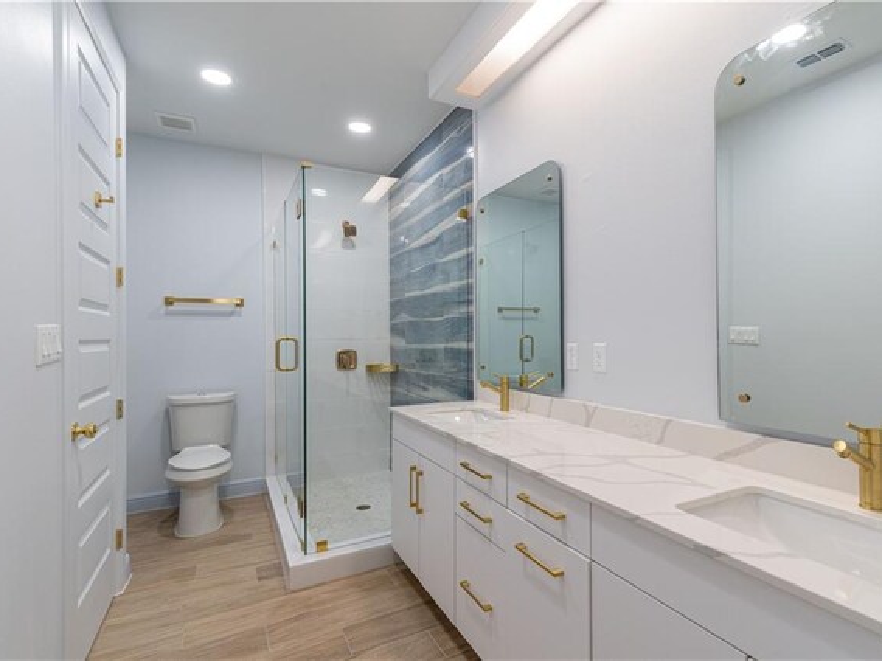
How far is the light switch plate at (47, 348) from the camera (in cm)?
126.9
